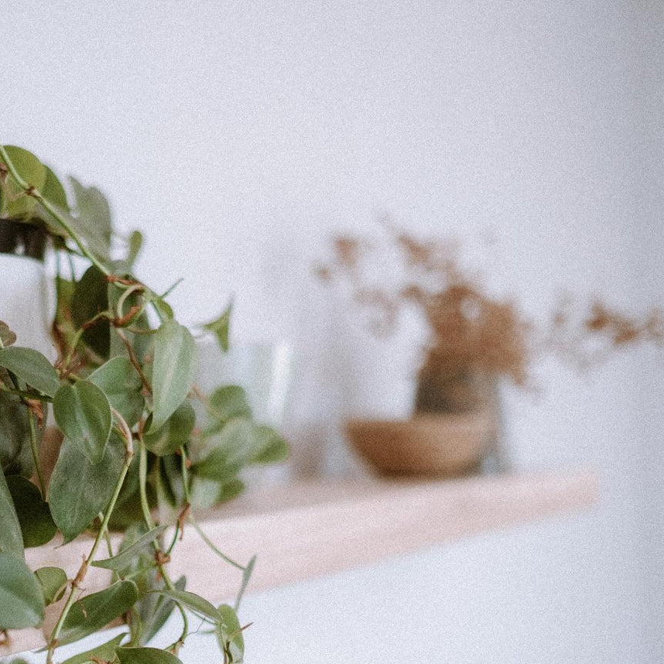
The additional distance from the camera to point x=499, y=148, beyond the dried flower arrangement at x=476, y=318, is 0.41m.
Of point x=48, y=143 and point x=321, y=146, the camera is farther from point x=321, y=146.
Along the camera's viewing axis, the wooden bowl at x=422, y=443 is 1.20m out.
